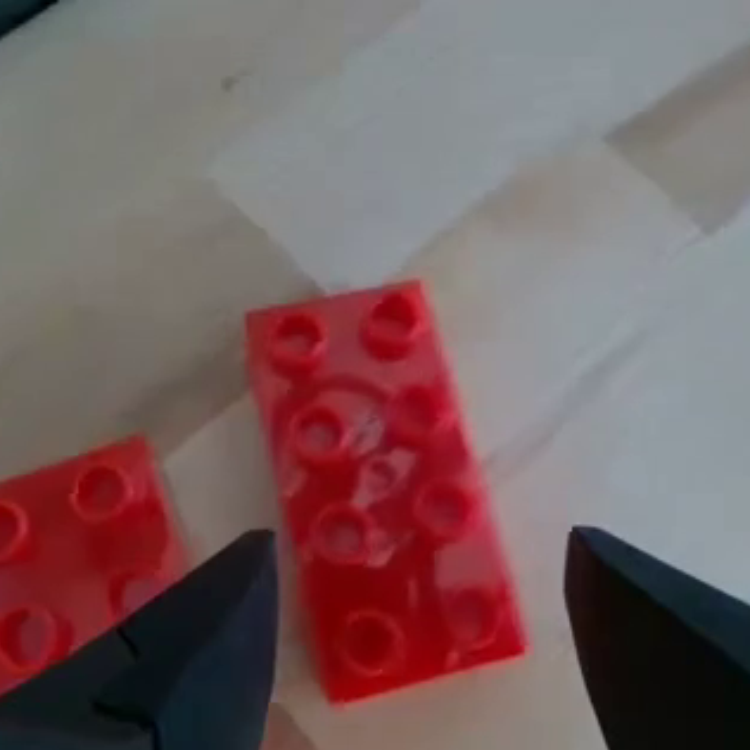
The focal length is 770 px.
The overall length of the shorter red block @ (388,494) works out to 62 millimeters.
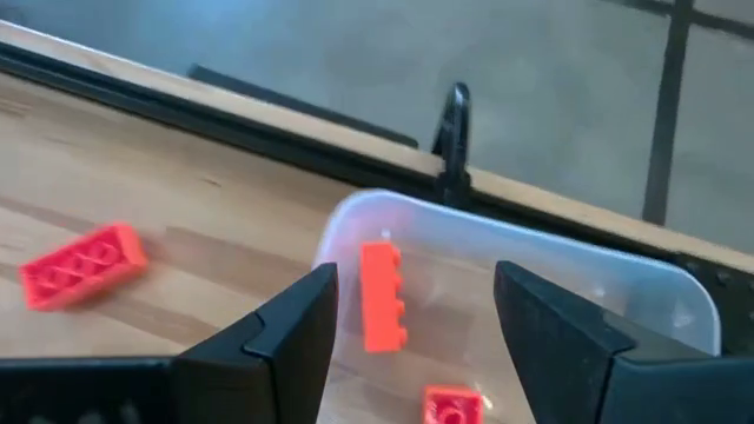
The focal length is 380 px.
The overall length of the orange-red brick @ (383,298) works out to 66 millimeters.
